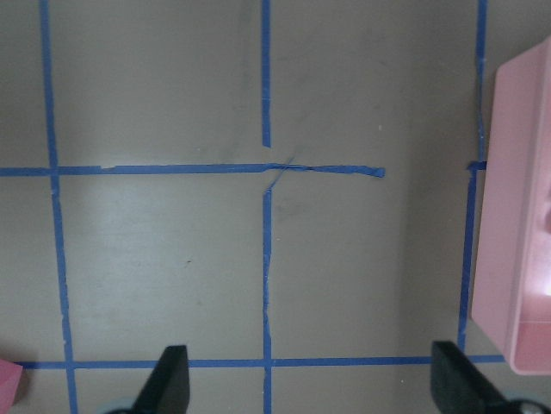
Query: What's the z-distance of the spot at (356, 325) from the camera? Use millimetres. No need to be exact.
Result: Roughly 489 mm from the viewpoint.
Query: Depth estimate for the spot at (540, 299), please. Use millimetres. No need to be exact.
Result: I'd estimate 482 mm.
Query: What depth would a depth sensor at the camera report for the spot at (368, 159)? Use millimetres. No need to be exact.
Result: Roughly 457 mm from the viewpoint.
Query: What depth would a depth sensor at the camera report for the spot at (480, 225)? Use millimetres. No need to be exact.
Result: Estimated at 467 mm.
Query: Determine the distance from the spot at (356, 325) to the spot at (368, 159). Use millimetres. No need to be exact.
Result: My estimate is 201 mm.
